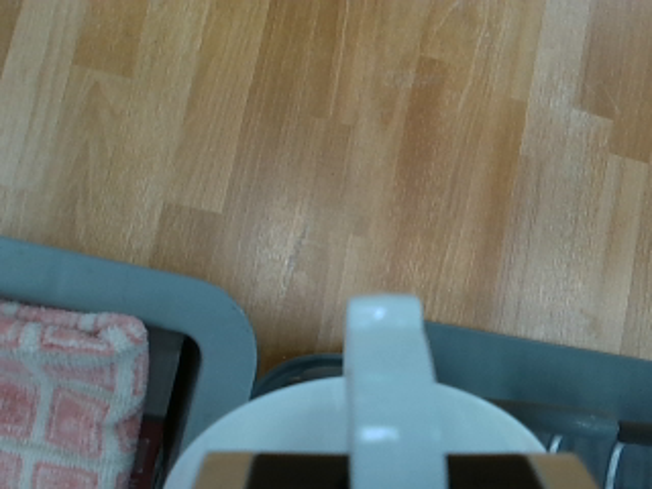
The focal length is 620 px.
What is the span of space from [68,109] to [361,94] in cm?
14.0

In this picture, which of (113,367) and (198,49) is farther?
(198,49)

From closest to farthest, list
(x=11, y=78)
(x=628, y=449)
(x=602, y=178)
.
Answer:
1. (x=11, y=78)
2. (x=628, y=449)
3. (x=602, y=178)

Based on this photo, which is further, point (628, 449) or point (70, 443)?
point (628, 449)

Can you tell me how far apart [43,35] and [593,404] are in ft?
1.044

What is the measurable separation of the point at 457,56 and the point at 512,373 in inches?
6.59

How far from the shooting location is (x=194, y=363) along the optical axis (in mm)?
199

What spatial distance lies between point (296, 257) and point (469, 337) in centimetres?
9.3

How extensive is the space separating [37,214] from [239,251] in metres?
0.091

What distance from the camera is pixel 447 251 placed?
32.5cm

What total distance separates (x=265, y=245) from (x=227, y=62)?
92 millimetres

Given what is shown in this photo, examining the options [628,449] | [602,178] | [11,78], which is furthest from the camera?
[602,178]

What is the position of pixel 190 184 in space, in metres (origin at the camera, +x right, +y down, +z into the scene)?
(-0.070, -0.028, 0.297)

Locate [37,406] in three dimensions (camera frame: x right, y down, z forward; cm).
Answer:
(-8.6, 4.7, 18.0)

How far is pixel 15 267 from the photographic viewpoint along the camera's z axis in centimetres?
16.9

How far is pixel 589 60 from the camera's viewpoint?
35.1cm

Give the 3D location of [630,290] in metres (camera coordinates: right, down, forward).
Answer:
(0.162, 0.026, 0.347)

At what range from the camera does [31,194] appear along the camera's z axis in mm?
281

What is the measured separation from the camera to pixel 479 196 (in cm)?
33.1

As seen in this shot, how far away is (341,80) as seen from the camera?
0.318 m

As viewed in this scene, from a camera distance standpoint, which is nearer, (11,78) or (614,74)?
(11,78)

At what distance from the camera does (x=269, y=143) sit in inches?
12.10

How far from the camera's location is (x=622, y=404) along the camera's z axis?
319 millimetres
